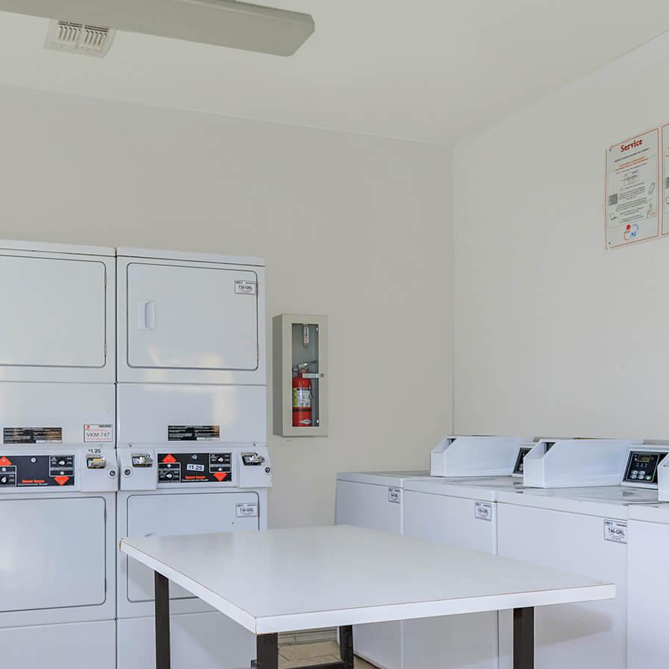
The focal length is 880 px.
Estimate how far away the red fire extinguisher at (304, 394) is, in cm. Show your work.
Edges: (304, 363), (304, 426)
Physical span ≈ 35.2 cm
Apparent span = 426 − 363 = 63 px
Depth = focal length × physical span ÷ apparent span = 880 × 35.2 ÷ 63 = 491.7 cm
